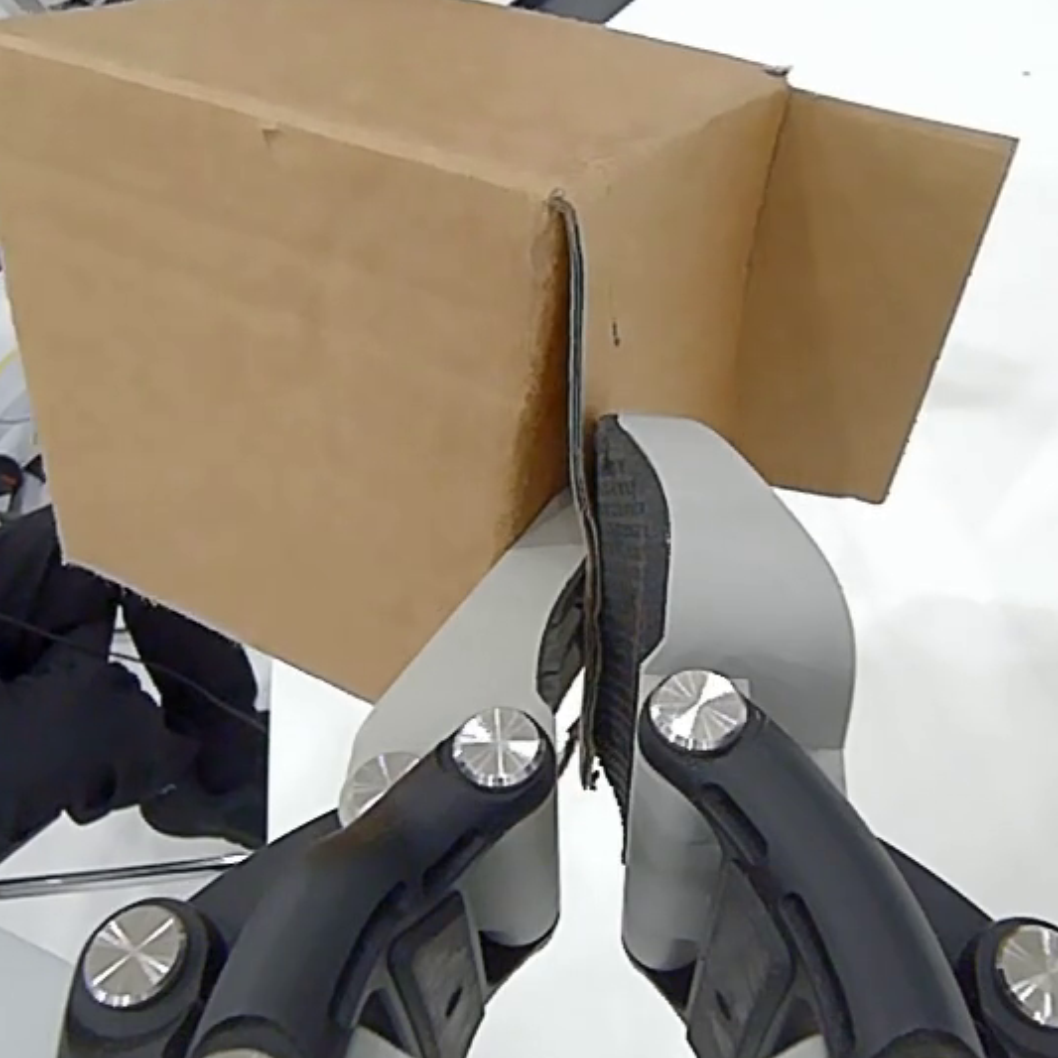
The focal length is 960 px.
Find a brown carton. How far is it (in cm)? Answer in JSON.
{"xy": [278, 219], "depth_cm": 11.1}
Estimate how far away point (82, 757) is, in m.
0.88
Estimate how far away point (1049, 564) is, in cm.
25.8
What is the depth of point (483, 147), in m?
0.11
